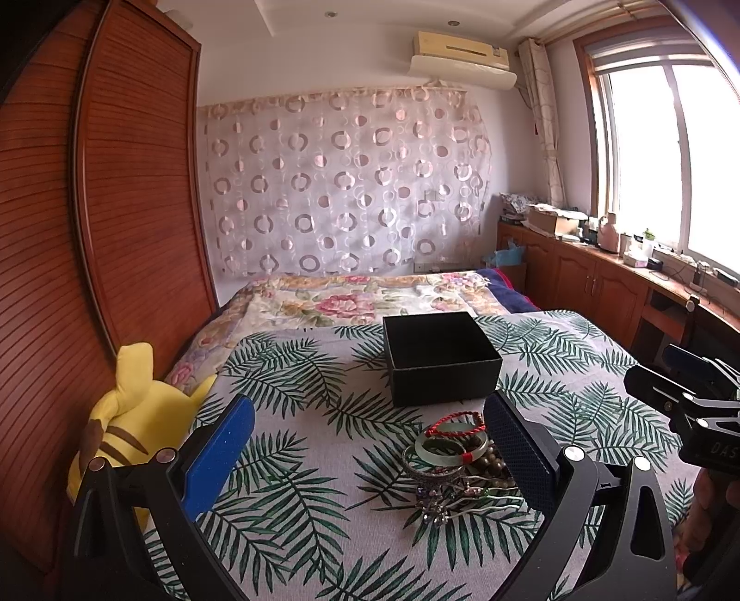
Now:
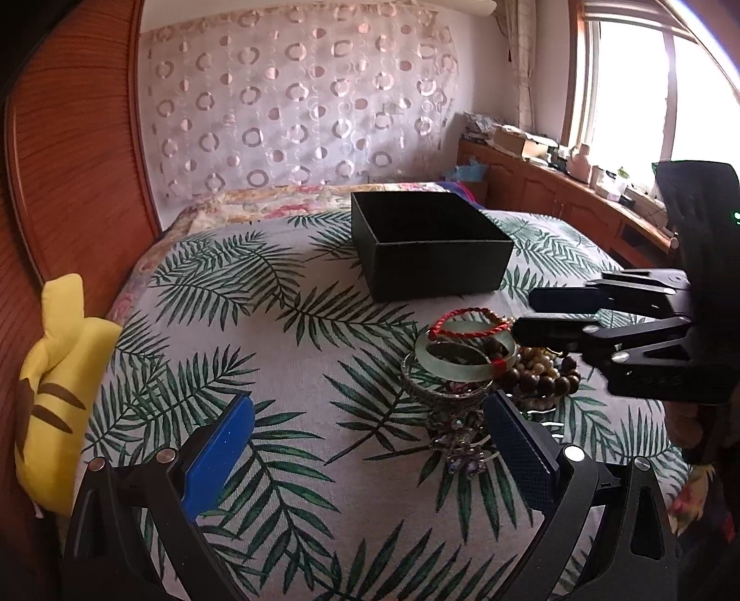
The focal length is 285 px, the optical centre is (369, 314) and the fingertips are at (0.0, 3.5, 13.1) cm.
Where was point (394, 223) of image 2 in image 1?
[414, 344]
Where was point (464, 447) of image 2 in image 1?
[436, 507]
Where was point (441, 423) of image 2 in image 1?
[424, 491]
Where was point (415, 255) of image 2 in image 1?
[422, 377]
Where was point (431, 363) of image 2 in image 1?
[423, 453]
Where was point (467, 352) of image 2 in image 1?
[454, 445]
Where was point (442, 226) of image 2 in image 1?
[457, 341]
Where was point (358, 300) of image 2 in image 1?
[383, 404]
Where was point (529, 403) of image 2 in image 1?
[495, 482]
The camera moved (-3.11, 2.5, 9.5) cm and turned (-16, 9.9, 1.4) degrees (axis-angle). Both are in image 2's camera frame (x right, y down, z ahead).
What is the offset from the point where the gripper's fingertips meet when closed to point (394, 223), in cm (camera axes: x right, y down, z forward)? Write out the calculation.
Same point in image 1: (414, 344)
Lens distortion: too large to triangulate
Estimated depth ~ 31.4 cm
Right of the camera ~ 2.9 cm
Down from the camera ~ -10.4 cm
From the fingertips = (right, down, depth) - fingertips = (2.9, -10.4, 31.4) - (0.0, 3.5, 13.1) = (2.9, -13.9, 18.3) cm
Between the fingers? no
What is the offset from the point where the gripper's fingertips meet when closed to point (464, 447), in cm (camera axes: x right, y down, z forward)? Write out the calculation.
Same point in image 1: (436, 507)
Lens distortion: too large to triangulate
Estimated depth ~ 13.7 cm
Right of the camera ~ 5.2 cm
Down from the camera ~ 7.2 cm
From the fingertips = (right, down, depth) - fingertips = (5.2, 7.2, 13.7) - (0.0, 3.5, 13.1) = (5.2, 3.7, 0.6) cm
Between the fingers? no
